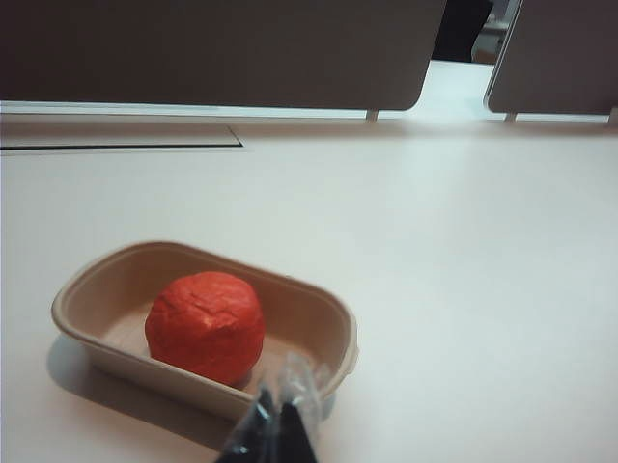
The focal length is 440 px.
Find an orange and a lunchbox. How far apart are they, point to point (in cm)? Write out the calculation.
Orange: pixel (205, 326), depth ≈ 25.1 cm
Lunchbox: pixel (72, 318), depth ≈ 27.6 cm
Offset in the image plane ≈ 8.9 cm
Depth offset = 27.6 - 25.1 = 2.5 cm
Distance = √(offset in the image plane² + depth offset²) = √(8.9² + 2.5²) = 9.2 cm
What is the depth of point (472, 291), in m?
0.429
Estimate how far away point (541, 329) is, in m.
0.395
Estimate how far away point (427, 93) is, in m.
1.141
